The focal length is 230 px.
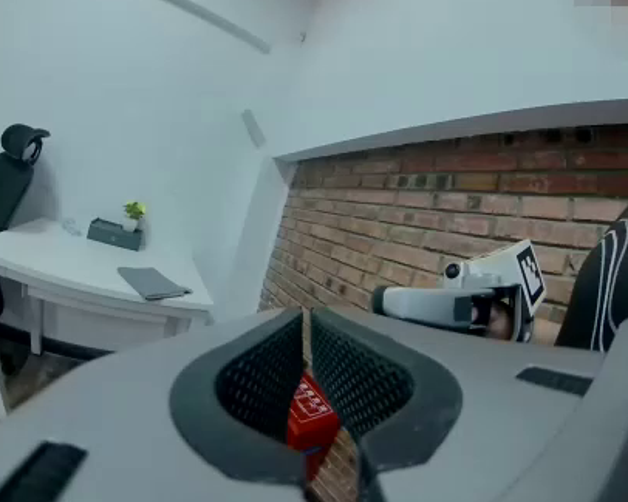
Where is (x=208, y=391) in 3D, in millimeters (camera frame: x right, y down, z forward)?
(-26, 38, 56)

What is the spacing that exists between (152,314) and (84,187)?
744 millimetres

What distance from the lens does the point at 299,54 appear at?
3.916ft

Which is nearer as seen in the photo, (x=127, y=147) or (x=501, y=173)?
(x=501, y=173)

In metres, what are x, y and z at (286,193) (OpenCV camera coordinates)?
(-0.152, -0.319, 1.280)

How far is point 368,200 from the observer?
2.665 feet

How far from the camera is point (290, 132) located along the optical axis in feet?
3.545

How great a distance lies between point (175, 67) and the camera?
857mm

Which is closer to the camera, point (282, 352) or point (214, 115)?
point (282, 352)

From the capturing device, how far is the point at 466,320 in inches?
6.72

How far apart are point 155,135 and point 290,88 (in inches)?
33.10

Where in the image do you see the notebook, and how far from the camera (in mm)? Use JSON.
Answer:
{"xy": [150, 283], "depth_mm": 678}

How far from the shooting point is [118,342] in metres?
0.664

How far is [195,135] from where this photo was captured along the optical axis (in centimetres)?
103.6

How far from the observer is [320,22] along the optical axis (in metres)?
1.053

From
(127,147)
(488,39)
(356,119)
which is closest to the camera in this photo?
(488,39)

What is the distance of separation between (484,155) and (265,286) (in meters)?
1.147

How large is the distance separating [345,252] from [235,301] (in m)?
0.725
